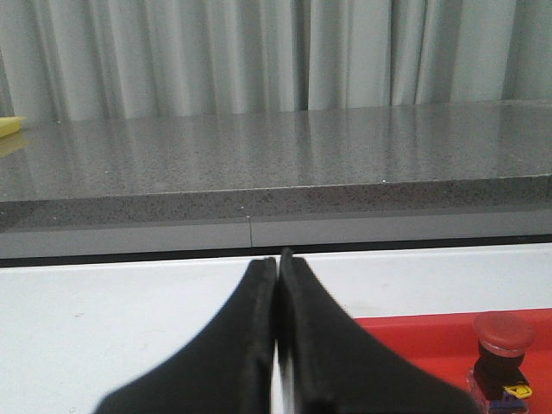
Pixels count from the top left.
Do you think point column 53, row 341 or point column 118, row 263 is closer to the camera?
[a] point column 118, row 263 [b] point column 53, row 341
b
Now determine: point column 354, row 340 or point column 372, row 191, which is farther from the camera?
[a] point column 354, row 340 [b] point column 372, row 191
b
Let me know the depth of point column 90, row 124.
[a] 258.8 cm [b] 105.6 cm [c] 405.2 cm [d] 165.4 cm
b
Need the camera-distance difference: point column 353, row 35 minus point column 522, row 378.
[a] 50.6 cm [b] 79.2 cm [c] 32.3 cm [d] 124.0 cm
b
